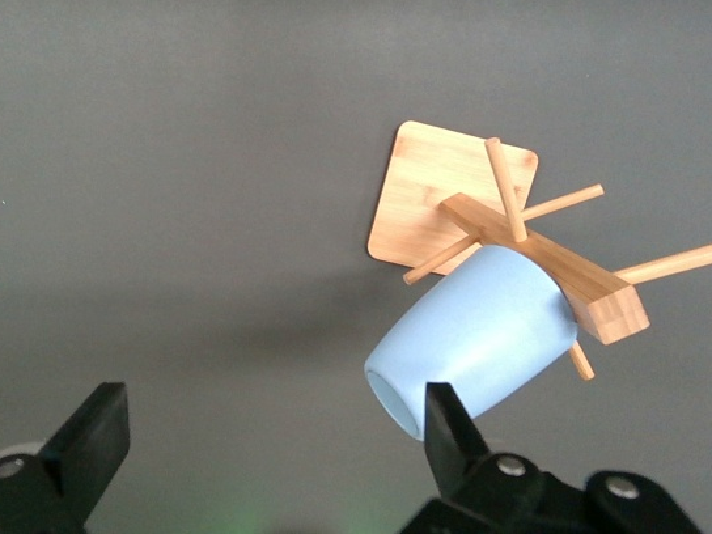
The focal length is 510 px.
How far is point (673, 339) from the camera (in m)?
0.60
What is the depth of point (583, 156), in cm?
57.3
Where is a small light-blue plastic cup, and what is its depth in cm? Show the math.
Pixel: (495, 321)
Edge pixels: (386, 410), (550, 277)
Size in pixels = sqrt((550 - 386)^2 + (410 - 277)^2) = 211 px
Actual size ≈ 12.2 cm
Distance from the camera = focal length * actual size / size in pixels = 510 * 12.2 / 211 = 29.5 cm
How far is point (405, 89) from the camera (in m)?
0.57
